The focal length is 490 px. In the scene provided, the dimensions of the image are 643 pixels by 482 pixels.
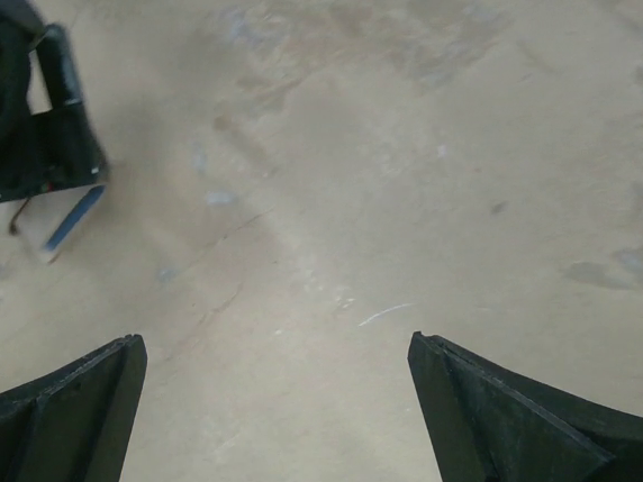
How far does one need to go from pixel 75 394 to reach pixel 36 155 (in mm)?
244

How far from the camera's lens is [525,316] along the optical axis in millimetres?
296

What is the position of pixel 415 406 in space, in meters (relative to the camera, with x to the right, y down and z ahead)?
(0.055, 0.098, 0.294)

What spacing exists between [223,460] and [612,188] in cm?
29.4

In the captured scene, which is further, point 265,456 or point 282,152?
point 282,152

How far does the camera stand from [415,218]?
326 millimetres

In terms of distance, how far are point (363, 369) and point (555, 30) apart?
262mm

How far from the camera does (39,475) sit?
0.081 meters

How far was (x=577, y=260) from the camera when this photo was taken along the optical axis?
0.299 metres

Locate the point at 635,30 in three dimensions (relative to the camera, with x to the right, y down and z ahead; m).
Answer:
(0.205, -0.138, 0.331)

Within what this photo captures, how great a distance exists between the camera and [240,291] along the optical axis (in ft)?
1.102

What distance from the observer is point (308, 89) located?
36.9cm

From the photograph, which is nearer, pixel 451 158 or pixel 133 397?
pixel 133 397

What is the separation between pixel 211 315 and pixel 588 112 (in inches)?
11.05

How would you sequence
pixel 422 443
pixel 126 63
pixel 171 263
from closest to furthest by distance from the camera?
pixel 422 443 < pixel 171 263 < pixel 126 63

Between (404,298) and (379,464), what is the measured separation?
0.100 metres

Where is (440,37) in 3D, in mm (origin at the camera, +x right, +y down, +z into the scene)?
(85, -147, 358)

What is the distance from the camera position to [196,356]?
12.98 inches

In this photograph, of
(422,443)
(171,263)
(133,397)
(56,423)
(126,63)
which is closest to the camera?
(56,423)

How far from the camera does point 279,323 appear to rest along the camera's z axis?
0.325 metres

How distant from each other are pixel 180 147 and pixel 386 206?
6.65 inches

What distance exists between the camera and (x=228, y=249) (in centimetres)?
34.6

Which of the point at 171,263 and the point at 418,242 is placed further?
the point at 171,263
